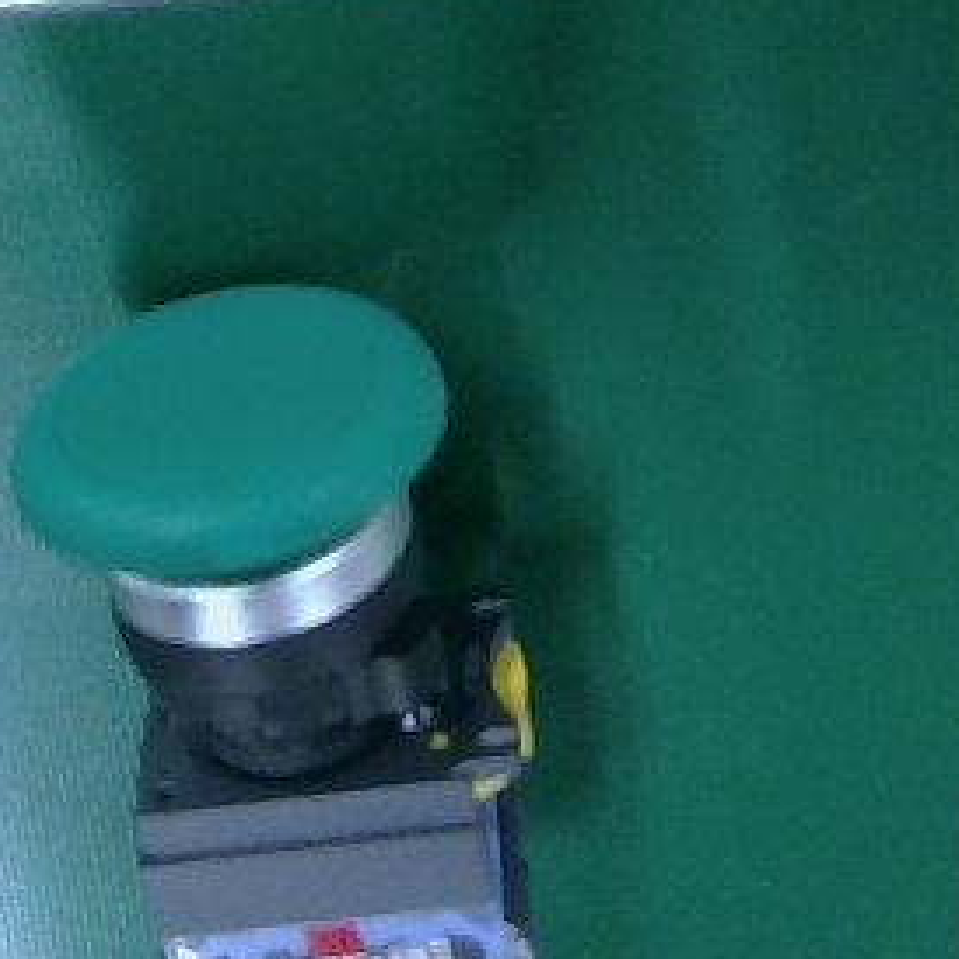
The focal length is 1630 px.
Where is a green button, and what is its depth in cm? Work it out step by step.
Pixel: (229, 435)
Edge pixels: (29, 517), (427, 351)
Apparent size = √((427 - 29)² + (517 - 351)²) = 431 px
Real size ≈ 3.9 cm
Depth = focal length · real size / apparent size = 1630 · 3.9 / 431 = 14.7 cm
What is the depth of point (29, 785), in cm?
18.4
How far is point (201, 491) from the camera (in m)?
0.139
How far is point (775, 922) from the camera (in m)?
0.185
